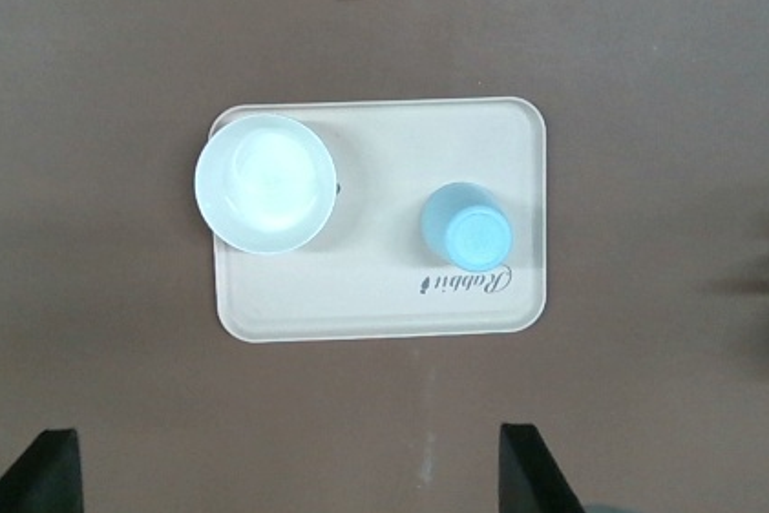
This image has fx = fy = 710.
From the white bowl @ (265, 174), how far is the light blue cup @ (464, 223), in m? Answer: It's about 0.182 m.
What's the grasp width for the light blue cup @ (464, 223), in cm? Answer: Best guess: 6.3 cm.
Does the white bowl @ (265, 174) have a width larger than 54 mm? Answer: Yes.
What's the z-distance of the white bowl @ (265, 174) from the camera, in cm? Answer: About 63.3 cm.
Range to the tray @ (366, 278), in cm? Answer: Approximately 66.3 cm.
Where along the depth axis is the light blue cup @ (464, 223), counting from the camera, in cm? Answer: Maybe 57.2 cm.
